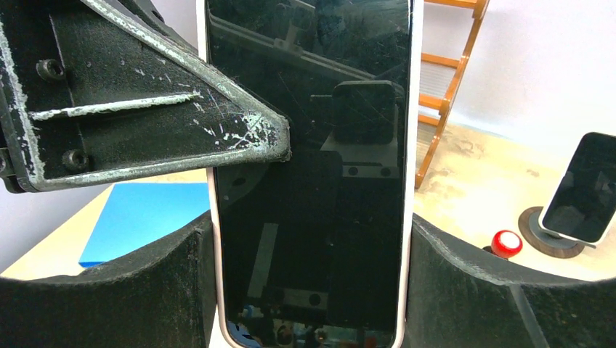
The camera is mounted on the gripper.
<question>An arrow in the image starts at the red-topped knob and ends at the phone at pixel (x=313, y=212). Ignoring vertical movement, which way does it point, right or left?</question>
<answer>left</answer>
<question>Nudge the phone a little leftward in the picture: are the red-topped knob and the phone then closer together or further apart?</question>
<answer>further apart</answer>
